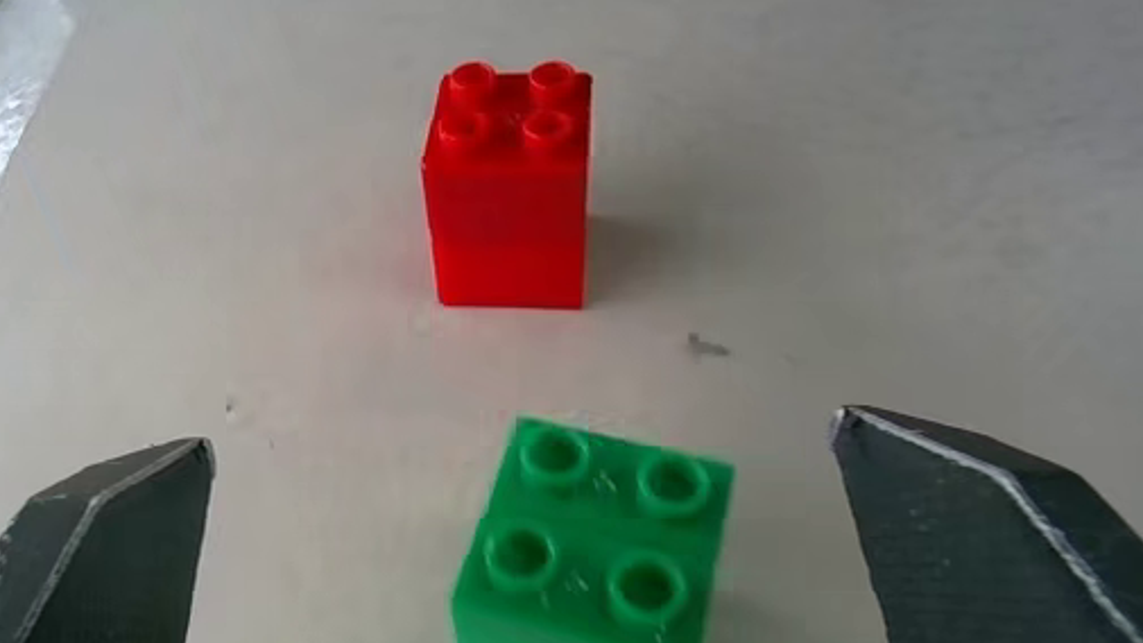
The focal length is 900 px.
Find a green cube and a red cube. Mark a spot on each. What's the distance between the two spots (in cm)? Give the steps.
Green cube: pixel (591, 587), depth ≈ 11.4 cm
Red cube: pixel (512, 184), depth ≈ 16.5 cm
Offset in the image plane ≈ 6.5 cm
Depth offset = 16.5 − 11.4 = 5.1 cm
Distance = √(offset in the image plane² + depth offset²) = √(6.5² + 5.1²) = 8.3 cm
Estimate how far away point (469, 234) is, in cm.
17.6
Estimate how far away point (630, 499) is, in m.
0.119
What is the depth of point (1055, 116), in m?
0.204
